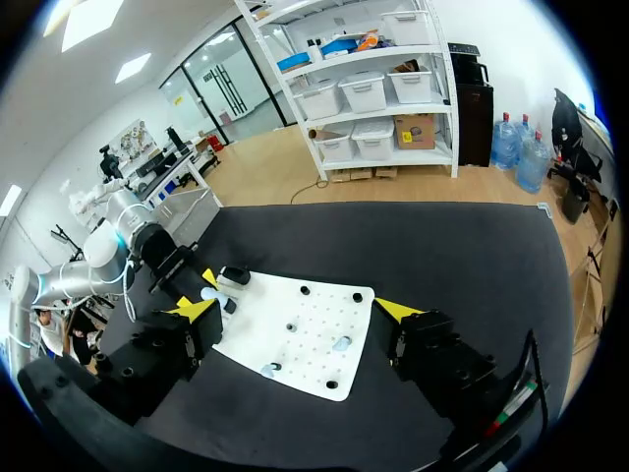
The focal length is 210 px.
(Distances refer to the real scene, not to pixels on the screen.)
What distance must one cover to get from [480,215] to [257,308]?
0.408 metres

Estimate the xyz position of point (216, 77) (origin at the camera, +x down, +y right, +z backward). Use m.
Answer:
(-2.917, -1.638, -2.938)

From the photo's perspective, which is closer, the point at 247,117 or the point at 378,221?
the point at 378,221

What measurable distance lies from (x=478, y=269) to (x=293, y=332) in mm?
280

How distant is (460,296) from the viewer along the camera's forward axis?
0.205m

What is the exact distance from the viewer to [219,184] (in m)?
2.805

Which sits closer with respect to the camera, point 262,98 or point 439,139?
point 439,139

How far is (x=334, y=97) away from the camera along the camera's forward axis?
47.43 inches

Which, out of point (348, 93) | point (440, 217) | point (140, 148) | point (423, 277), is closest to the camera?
point (423, 277)

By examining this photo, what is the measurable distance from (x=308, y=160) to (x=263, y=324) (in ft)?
7.041

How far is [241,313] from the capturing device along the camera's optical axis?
31.5cm

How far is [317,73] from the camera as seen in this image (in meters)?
1.450

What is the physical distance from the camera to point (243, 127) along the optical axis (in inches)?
149.30

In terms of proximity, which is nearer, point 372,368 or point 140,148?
point 372,368

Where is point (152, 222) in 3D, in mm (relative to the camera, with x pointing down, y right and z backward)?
(-12, -267, -303)

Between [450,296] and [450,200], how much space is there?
51.32 inches

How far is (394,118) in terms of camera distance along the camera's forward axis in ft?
4.199

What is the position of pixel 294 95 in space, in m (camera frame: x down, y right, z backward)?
(-0.949, -0.057, -1.258)

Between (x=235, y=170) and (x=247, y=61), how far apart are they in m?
2.030

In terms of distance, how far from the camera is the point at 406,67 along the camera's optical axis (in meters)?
0.963

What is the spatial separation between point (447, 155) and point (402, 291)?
5.028ft

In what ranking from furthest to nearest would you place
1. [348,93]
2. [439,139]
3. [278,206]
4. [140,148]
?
[140,148] → [439,139] → [348,93] → [278,206]

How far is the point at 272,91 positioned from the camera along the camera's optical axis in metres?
3.021
